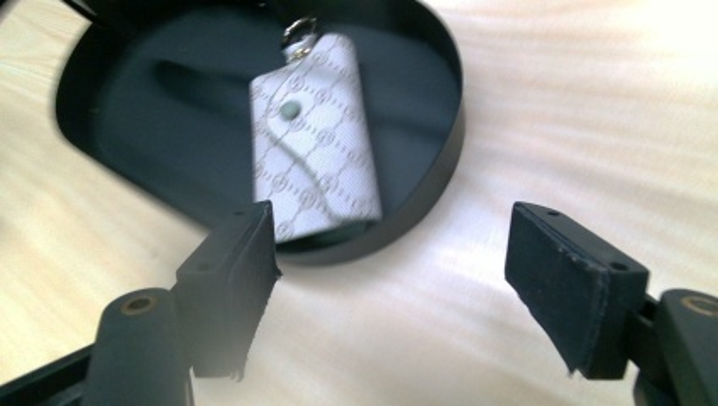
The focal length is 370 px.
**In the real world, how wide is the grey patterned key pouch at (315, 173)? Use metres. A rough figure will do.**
The grey patterned key pouch at (315, 173): about 0.06 metres.

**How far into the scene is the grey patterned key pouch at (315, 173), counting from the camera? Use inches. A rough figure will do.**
Roughly 6 inches from the viewpoint.

